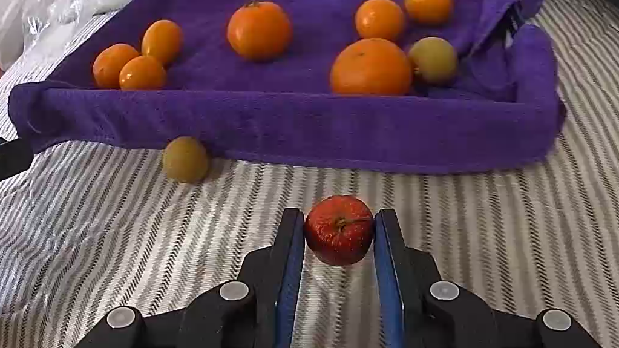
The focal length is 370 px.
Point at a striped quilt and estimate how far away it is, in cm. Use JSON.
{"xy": [604, 227], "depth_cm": 13.1}
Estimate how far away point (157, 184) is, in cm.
18.6
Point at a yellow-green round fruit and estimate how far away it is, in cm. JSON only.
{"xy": [187, 160], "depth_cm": 17.3}
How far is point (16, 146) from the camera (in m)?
0.149
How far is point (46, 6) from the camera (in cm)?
33.4
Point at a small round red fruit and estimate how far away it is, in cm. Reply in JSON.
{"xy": [338, 229], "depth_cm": 11.2}
